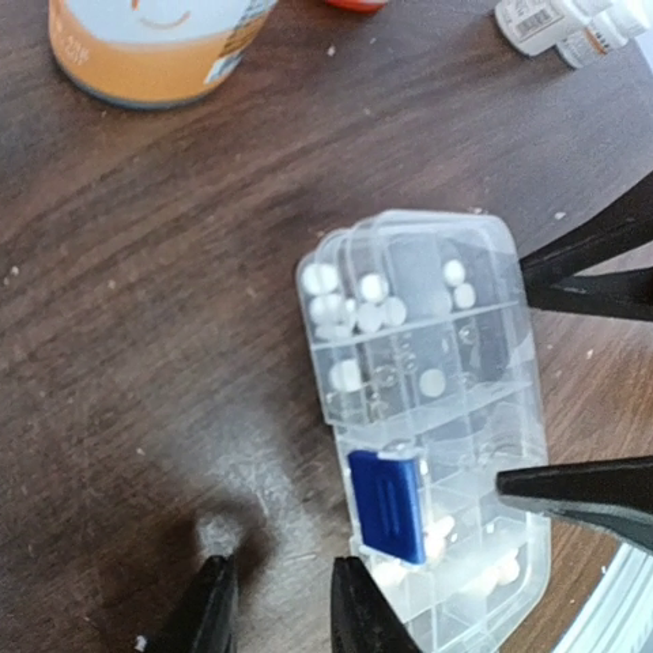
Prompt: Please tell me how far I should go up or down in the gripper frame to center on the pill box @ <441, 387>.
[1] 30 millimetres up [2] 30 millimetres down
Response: [1] 30 millimetres up

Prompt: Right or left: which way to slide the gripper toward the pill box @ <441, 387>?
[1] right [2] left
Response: [1] right

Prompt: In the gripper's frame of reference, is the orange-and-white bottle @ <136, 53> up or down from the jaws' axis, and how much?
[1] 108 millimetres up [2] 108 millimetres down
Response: [1] 108 millimetres up

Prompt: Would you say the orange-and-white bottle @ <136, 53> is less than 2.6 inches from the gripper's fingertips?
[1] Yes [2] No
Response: [2] No

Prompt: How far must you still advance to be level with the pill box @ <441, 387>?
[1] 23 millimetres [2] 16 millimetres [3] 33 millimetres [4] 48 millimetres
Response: [3] 33 millimetres

